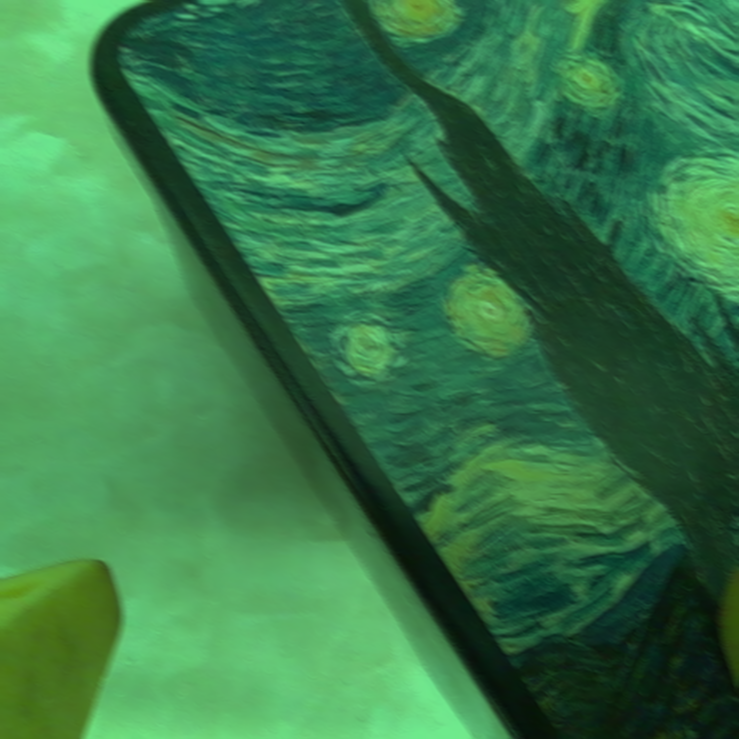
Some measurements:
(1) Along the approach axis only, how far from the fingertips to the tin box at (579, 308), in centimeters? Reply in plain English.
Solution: Along the gripper's pointing direction, the tin box at (579, 308) lies ahead of the fingertips by 2.6 cm.
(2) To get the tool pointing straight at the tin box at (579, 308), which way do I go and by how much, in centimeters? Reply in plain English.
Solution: To point right at the tin box at (579, 308), I need to shift 2.6 cm right and 3.8 cm up.
